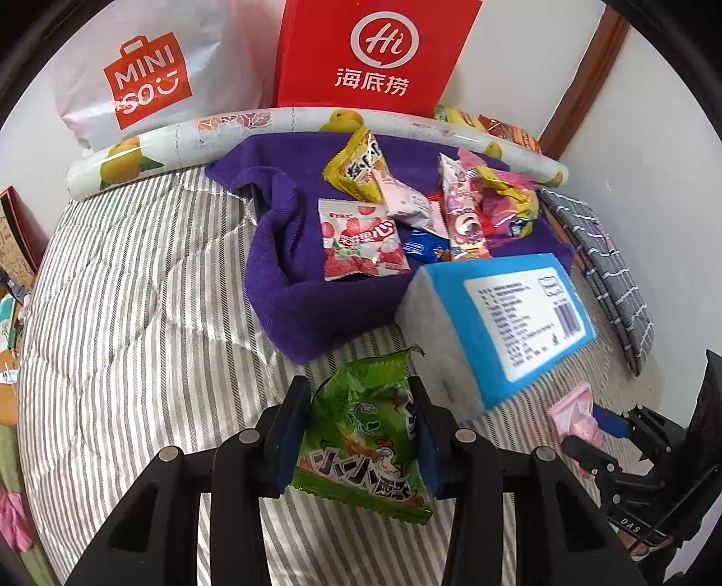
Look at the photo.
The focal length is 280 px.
Query: Checking: how far is the green snack bag from my camera right now? (Unit: cm)
Result: around 9.8 centimetres
Query: Find the striped bed cover. Give the pixel, then the depth in cm.
Result: x=135, y=315, 15.4 centimetres
